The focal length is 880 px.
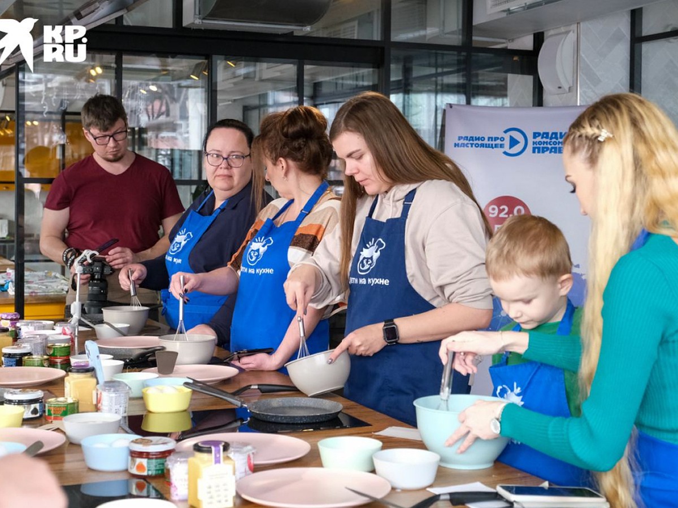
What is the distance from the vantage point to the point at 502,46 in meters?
6.46

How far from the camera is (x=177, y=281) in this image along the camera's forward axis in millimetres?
3125

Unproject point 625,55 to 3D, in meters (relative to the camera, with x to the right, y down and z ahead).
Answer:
(1.97, -1.37, 6.02)

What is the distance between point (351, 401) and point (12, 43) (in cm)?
204

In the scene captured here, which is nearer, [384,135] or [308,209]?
[384,135]

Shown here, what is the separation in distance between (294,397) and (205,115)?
3.79 meters

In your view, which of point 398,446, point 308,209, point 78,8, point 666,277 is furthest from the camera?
point 308,209

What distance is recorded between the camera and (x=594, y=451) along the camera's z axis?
1.50m

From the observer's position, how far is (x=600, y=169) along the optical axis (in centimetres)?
158

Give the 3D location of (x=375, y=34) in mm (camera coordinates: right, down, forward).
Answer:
(251, -1515, 6023)

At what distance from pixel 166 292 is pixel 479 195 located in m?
2.44

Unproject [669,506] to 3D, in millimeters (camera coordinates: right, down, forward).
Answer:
(608, 464, 1607)

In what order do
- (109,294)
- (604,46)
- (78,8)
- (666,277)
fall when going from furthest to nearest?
(604,46) → (109,294) → (78,8) → (666,277)

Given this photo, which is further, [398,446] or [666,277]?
[398,446]

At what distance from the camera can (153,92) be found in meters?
5.56

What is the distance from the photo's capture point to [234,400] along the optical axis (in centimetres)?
212

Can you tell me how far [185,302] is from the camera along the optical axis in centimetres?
357

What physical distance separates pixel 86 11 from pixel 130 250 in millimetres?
1988

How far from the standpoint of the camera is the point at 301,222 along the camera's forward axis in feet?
10.2

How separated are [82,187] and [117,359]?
7.86ft

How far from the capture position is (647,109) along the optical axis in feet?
5.28

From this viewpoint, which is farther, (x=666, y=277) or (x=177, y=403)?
(x=177, y=403)

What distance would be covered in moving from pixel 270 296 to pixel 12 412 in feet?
4.37
